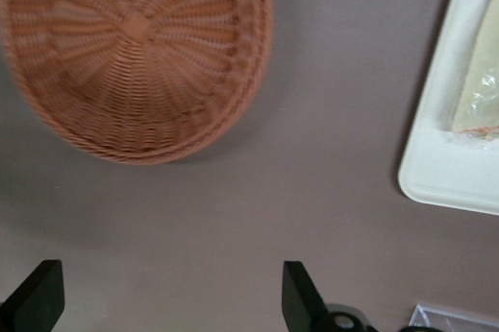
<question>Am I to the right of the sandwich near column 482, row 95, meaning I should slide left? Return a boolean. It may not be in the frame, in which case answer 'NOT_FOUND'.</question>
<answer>False.</answer>
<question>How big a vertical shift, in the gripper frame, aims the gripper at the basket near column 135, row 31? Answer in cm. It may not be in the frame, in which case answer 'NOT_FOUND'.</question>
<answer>up: 13.8</answer>
